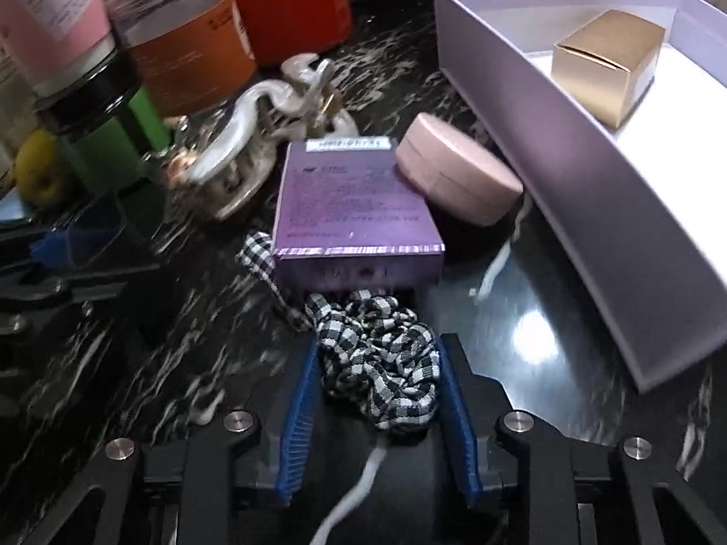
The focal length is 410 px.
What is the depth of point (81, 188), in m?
0.23
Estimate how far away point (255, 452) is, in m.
0.07
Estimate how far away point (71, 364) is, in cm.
14.7
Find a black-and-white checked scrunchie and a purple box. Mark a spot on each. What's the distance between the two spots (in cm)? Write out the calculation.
Black-and-white checked scrunchie: at (377, 352), depth ≈ 11.8 cm
Purple box: at (352, 225), depth ≈ 12.6 cm
Gap across the image ≈ 3.9 cm
Depth gap = 12.6 - 11.8 = 0.8 cm
Straight-line distance = √(gap across the image² + depth gap²) = √(3.9² + 0.8²) = 4.0 cm
